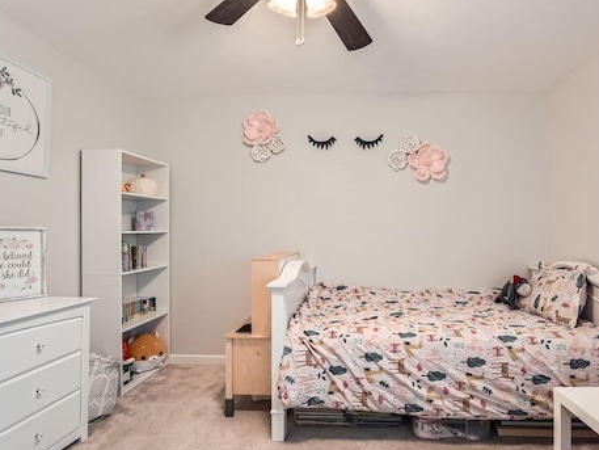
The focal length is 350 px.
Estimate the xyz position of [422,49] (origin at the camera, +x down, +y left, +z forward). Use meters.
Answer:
(-1.14, -0.81, 2.25)

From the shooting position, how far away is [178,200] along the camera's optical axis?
333 centimetres

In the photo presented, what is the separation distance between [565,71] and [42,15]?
3.38m

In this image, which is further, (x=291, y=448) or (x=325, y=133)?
(x=325, y=133)

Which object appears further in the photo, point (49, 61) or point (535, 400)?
point (49, 61)

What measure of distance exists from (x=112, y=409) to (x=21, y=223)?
125cm

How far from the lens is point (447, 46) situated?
2189 mm

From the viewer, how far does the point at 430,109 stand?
296 cm

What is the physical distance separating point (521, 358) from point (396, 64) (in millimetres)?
2061

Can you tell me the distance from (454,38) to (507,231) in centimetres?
164

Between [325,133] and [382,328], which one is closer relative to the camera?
[382,328]

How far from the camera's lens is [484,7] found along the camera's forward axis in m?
1.78

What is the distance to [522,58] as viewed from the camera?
2.26 meters

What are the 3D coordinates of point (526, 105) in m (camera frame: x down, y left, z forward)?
(-1.02, -1.95, 2.81)

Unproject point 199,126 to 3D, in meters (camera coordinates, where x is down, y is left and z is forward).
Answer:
(-0.87, 0.85, 3.32)

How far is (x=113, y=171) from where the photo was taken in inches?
106

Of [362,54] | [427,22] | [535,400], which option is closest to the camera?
[535,400]

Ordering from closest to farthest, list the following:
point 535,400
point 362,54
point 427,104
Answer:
point 535,400 → point 362,54 → point 427,104

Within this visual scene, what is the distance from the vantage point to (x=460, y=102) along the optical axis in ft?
9.55

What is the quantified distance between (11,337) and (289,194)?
79.9 inches

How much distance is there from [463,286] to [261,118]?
2297 mm

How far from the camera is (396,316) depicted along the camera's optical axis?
7.10 feet

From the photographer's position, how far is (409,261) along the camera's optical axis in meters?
2.97
